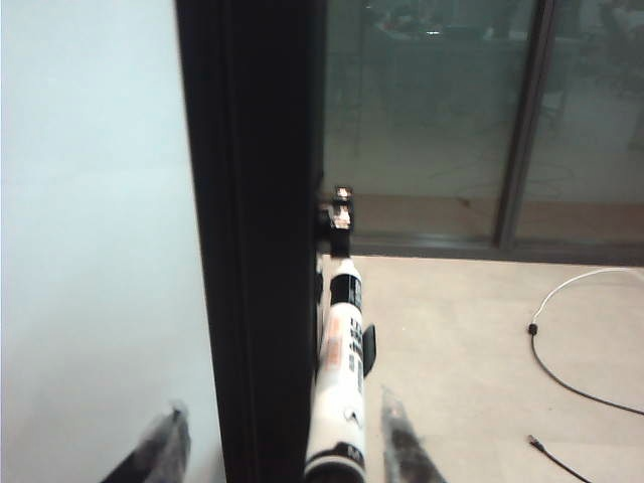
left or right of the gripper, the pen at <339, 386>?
Going by the photo, right.

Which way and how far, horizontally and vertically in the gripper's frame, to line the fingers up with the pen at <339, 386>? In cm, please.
Move the gripper 1.2 cm right and 2.7 cm down.

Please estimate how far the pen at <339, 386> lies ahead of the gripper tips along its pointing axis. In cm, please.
3.2 cm forward.

